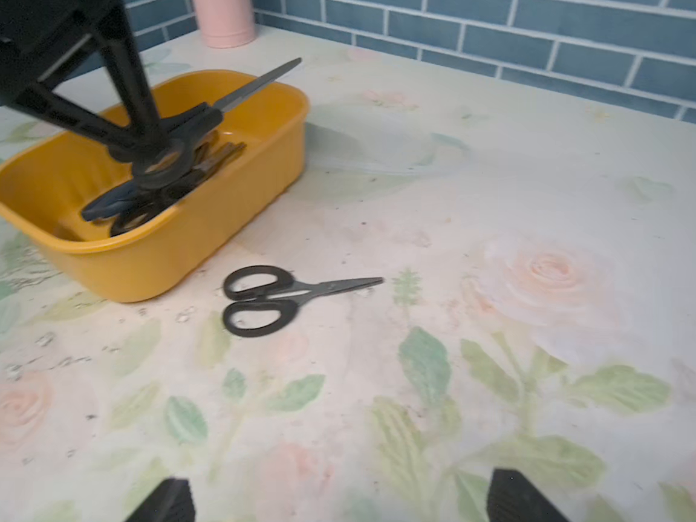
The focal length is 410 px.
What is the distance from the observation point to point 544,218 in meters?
0.359

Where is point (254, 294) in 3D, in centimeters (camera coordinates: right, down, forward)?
(-6.8, 2.3, 29.3)

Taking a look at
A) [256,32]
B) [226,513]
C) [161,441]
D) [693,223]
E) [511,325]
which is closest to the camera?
[226,513]

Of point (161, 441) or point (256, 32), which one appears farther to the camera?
point (256, 32)

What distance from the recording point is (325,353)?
0.872 feet

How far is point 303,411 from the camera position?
239mm

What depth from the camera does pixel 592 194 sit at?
15.05 inches

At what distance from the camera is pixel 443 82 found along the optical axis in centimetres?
54.9

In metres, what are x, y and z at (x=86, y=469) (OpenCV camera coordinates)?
(-0.142, 0.105, 0.215)

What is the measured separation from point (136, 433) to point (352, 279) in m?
0.167

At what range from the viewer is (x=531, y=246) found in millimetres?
335

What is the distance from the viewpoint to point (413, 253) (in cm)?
32.9

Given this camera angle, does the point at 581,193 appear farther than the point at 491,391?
Yes

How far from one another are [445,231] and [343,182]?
110mm

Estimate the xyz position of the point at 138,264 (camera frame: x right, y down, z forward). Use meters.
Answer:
(-0.140, 0.002, 0.265)

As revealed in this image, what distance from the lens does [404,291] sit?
0.302 meters

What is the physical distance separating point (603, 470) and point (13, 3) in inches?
12.96

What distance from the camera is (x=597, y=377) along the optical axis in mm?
256

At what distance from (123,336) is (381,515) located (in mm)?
197

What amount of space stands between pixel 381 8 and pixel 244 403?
0.610 meters

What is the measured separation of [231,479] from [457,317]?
0.559 feet

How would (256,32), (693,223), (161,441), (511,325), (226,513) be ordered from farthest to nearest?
1. (256,32)
2. (693,223)
3. (511,325)
4. (161,441)
5. (226,513)

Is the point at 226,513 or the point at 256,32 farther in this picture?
the point at 256,32
